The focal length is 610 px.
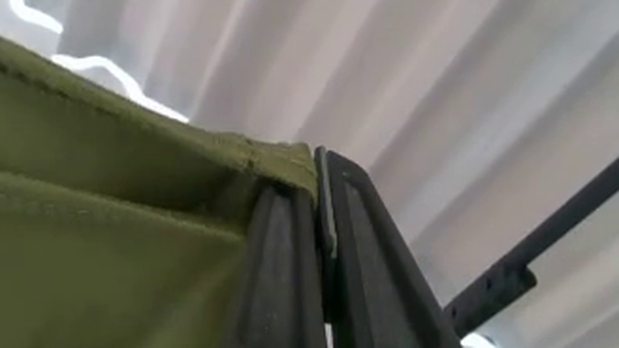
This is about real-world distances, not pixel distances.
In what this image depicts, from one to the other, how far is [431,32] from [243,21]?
16.49 inches

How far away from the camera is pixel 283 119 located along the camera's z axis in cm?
147.1

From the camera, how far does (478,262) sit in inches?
55.83

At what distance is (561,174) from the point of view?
1.245 metres

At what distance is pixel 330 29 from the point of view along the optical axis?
1311mm

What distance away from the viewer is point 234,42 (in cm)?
139.7

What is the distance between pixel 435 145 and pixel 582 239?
0.353 meters

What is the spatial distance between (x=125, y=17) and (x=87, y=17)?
0.096 metres

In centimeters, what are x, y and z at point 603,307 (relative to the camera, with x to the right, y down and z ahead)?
(62.9, 28.8, 135.4)

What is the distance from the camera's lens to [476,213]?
4.483ft

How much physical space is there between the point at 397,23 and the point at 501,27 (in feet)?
0.661

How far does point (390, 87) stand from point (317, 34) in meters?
0.196

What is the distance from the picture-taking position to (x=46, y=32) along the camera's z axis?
1.609 m

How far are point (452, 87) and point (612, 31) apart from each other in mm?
290

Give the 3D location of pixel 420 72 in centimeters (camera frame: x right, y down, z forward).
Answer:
(22.1, -20.5, 125.5)

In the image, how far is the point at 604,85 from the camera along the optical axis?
113.3 cm

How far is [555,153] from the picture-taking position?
123.1cm

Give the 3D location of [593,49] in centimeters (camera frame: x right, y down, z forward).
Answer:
(49.0, -21.5, 109.9)
